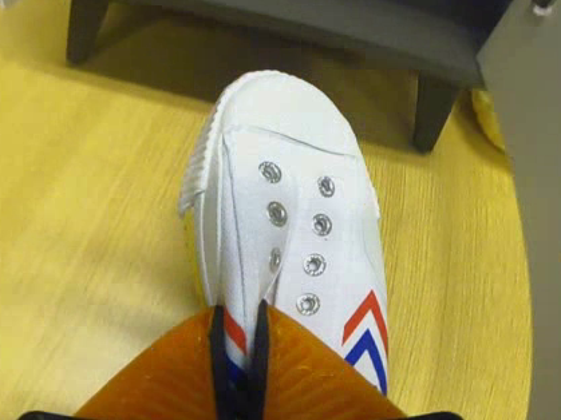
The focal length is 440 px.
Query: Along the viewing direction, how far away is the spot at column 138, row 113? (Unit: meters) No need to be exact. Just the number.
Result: 0.34
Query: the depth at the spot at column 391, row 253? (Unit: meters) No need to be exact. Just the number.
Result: 0.32
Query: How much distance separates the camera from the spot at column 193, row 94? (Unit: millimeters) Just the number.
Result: 364
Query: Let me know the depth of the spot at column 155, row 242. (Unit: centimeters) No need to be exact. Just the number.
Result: 29
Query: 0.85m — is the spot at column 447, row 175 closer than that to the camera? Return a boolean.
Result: True
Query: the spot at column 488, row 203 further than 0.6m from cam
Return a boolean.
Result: False
